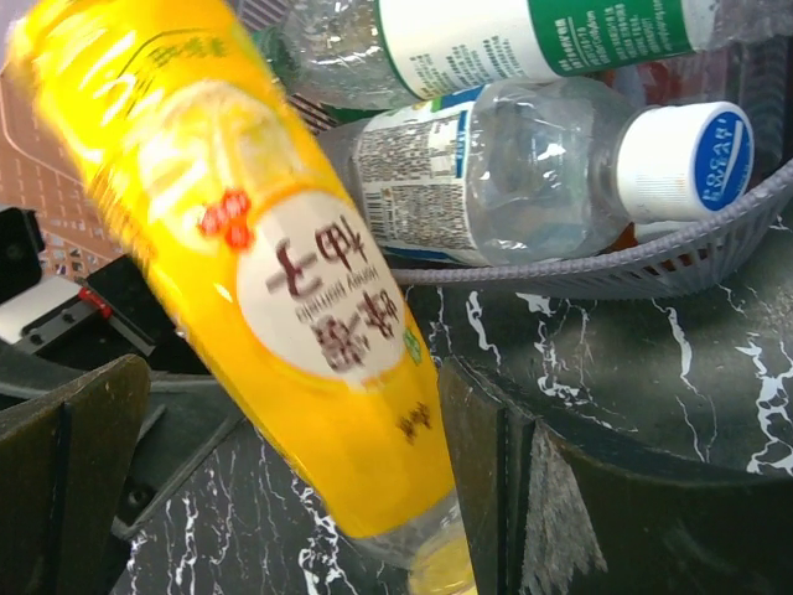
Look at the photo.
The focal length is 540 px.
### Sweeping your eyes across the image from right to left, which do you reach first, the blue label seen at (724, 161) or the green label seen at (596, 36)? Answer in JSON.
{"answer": "the blue label"}

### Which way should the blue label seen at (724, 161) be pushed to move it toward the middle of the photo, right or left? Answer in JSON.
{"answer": "left"}

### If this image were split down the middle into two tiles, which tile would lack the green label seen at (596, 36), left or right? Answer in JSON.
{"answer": "left"}

